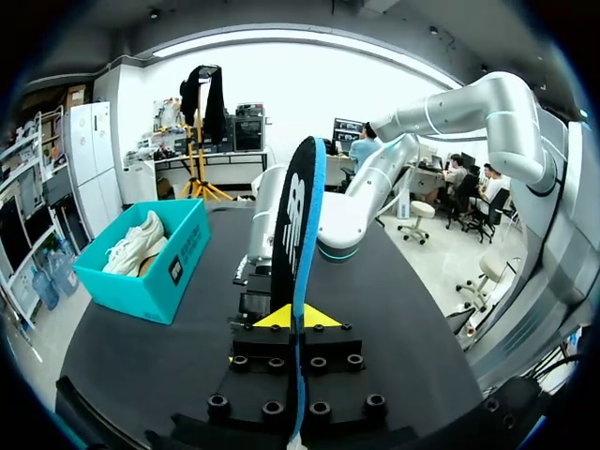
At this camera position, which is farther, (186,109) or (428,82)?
(428,82)

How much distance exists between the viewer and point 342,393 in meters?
0.050

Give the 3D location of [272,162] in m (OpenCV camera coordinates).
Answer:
(-0.393, -1.014, 2.856)

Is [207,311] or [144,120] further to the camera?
[144,120]

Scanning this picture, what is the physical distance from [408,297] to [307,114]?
2.797m

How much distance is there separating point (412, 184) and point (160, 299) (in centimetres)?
336.4

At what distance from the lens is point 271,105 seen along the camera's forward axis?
2.419 m

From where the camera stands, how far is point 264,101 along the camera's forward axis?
2.381 m

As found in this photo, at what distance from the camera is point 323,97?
241.9cm

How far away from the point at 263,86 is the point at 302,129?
88.6cm

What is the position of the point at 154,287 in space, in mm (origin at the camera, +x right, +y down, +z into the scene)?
(-274, 109, 292)

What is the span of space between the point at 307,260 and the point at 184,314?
1.346ft

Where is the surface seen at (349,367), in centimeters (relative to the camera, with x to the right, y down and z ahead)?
(2.0, 5.4, 6.3)

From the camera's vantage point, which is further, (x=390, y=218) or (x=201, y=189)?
(x=390, y=218)

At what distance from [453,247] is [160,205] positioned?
2.979 meters

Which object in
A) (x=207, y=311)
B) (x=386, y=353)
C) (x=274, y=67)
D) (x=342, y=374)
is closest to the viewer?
(x=342, y=374)

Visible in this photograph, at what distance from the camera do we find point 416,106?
33.9 centimetres

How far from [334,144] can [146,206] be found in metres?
2.496

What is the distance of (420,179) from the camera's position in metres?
2.727

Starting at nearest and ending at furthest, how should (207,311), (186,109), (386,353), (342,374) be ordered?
1. (342,374)
2. (386,353)
3. (207,311)
4. (186,109)

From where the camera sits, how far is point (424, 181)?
2757 millimetres

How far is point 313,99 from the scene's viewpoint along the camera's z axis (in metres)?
2.426

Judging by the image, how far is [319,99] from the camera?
7.969 ft
